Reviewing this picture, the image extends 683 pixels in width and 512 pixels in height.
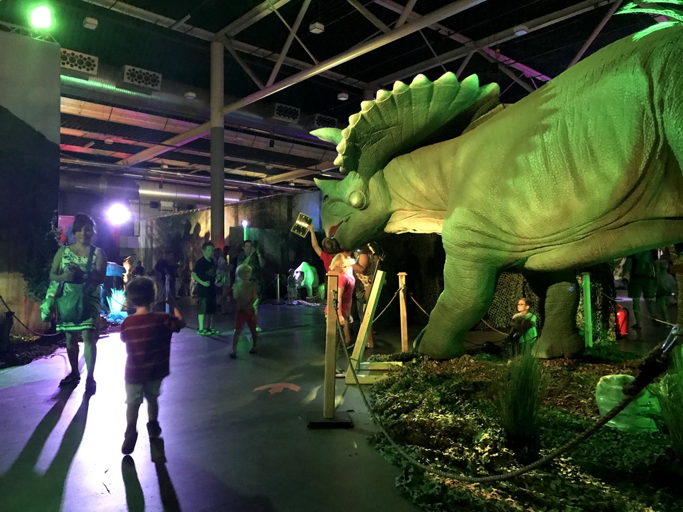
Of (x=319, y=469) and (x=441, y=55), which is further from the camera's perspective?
(x=441, y=55)

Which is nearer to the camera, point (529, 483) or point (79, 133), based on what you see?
point (529, 483)

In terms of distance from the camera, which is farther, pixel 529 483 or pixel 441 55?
pixel 441 55

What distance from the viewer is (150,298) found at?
282 cm

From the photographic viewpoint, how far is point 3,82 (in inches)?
215

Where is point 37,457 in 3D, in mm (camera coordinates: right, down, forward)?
(-1729, 1149, 2553)

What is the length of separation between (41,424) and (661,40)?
442cm

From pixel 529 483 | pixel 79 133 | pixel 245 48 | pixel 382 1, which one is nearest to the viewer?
pixel 529 483

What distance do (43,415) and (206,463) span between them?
163cm

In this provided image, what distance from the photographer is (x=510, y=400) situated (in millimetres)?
2258

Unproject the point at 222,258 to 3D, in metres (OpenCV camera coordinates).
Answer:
(-2.33, 0.05, 8.78)

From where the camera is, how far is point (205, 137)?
12.8 m

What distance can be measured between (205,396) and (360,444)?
1.57 metres

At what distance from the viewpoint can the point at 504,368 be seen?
8.45 ft

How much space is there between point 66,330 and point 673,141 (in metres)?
4.42

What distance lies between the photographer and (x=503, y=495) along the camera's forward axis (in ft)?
6.46

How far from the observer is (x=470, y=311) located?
10.5 ft

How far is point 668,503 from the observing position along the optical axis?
72.6 inches

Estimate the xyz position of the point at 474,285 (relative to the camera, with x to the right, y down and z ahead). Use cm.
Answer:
(93, 21, 315)

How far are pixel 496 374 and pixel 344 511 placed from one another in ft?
6.48

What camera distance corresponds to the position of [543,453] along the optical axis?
228cm

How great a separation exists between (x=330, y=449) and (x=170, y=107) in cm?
841

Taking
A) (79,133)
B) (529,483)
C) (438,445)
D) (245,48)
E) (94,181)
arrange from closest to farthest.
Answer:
(529,483) → (438,445) → (245,48) → (79,133) → (94,181)
